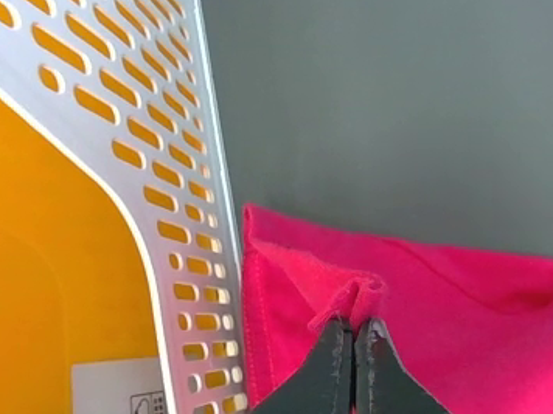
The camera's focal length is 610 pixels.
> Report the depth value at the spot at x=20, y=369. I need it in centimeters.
About 22.9 centimeters.
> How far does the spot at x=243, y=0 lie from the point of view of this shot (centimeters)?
33.7 centimeters, roughly.
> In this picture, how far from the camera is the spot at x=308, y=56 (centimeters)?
Close to 32.0 centimeters.
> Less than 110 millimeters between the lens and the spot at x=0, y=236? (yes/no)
no
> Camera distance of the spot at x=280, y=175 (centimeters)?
31.2 centimeters from the camera.
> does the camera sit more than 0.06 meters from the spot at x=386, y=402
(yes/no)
yes
